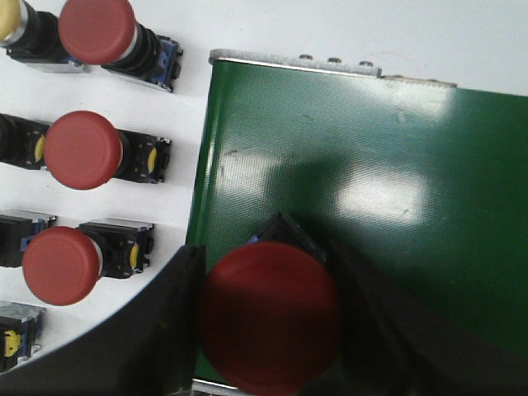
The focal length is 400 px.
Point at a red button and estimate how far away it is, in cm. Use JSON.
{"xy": [61, 268], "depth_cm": 19.2}
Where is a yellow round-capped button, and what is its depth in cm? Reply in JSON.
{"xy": [8, 28], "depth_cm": 20.2}
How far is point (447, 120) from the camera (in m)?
0.177
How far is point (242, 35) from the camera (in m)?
0.259
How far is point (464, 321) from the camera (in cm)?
17.5
